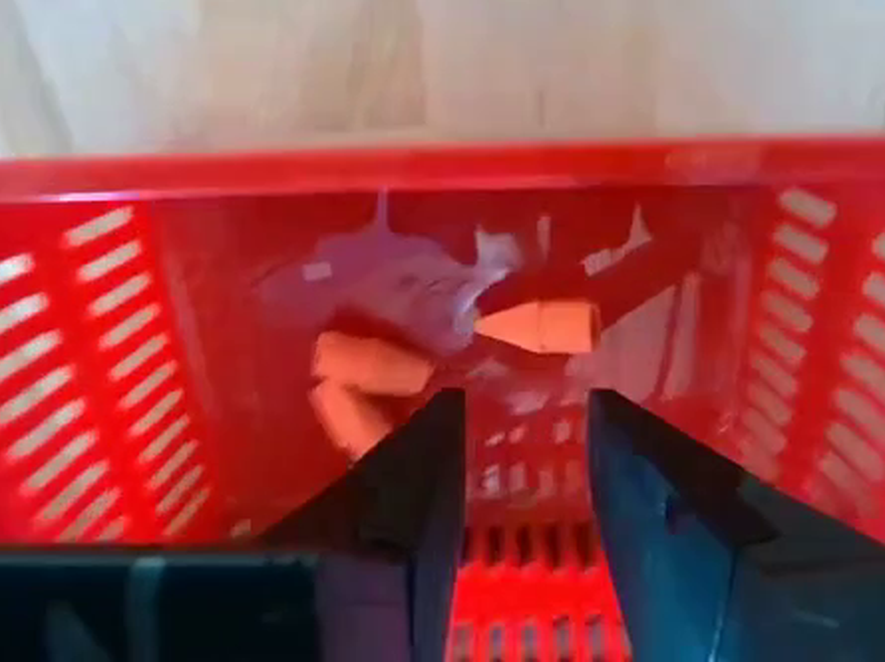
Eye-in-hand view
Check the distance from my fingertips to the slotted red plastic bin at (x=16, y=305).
About 3.5 in.
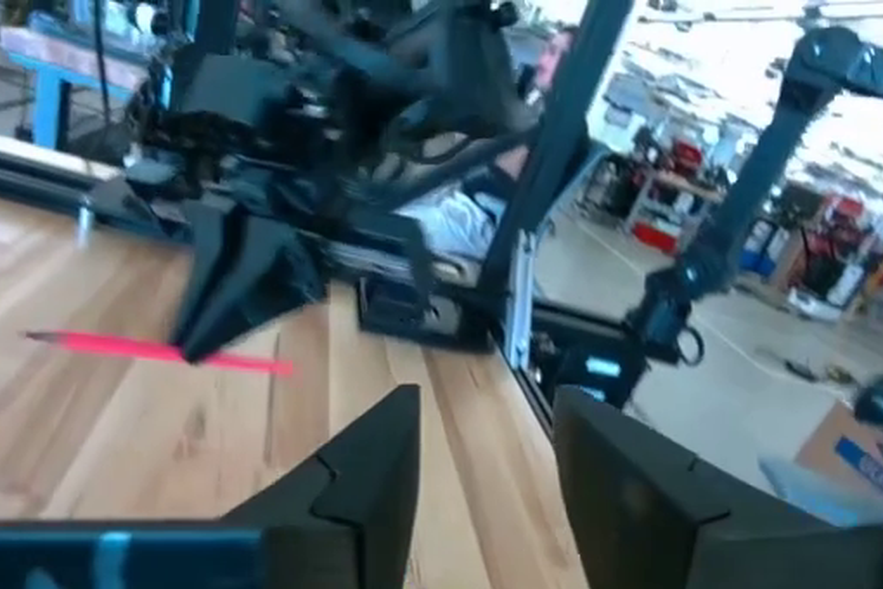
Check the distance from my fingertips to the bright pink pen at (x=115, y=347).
About 14.1 in.
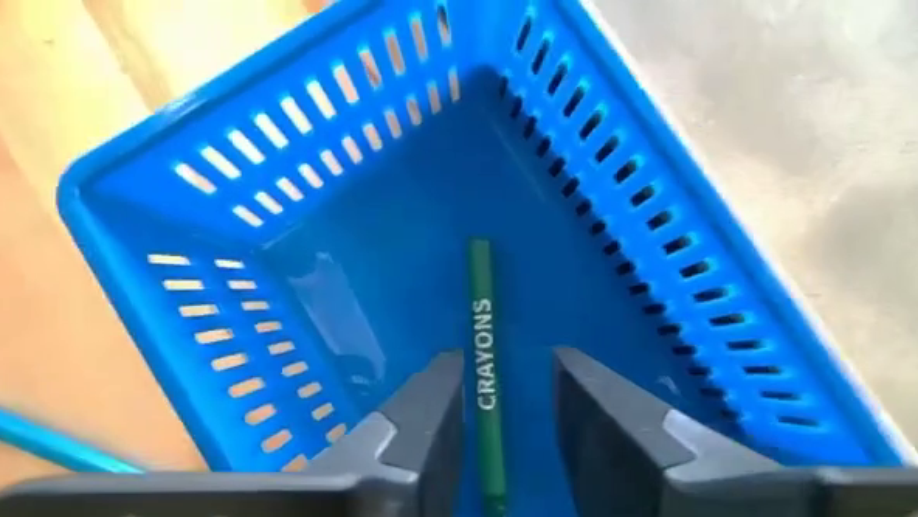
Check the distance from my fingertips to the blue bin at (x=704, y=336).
About 2.1 in.
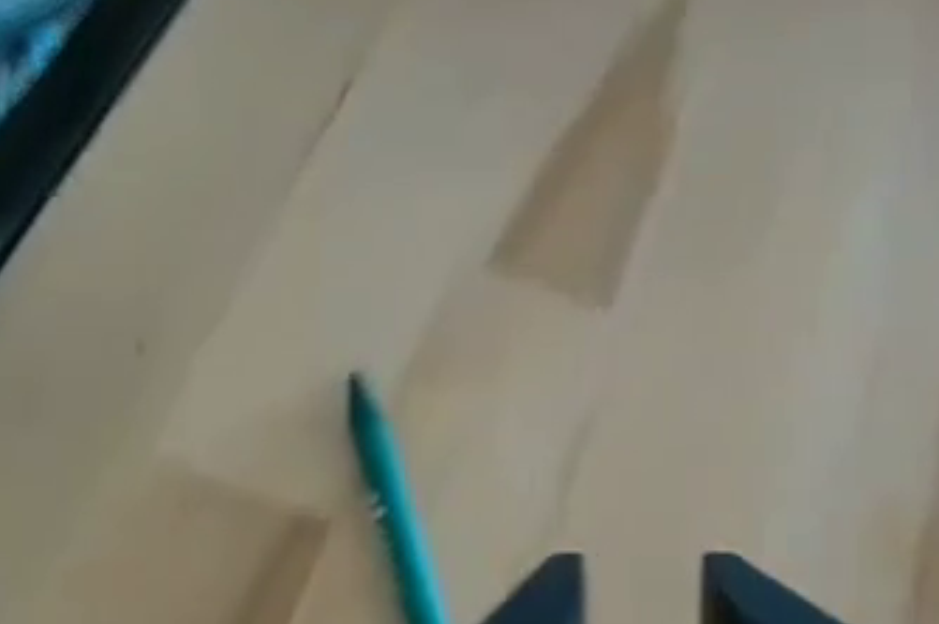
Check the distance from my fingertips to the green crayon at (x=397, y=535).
About 3.6 in.
